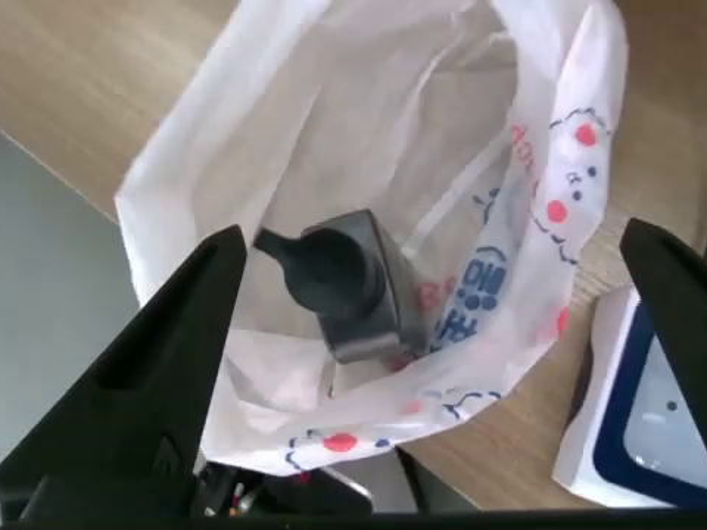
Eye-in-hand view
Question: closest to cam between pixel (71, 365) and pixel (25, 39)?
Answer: pixel (25, 39)

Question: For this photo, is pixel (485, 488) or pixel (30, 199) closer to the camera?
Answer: pixel (485, 488)

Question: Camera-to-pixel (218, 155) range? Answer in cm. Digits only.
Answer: 30.7

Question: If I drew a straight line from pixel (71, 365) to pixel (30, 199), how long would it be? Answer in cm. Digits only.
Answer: 42.2

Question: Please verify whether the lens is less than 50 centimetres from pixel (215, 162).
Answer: Yes.

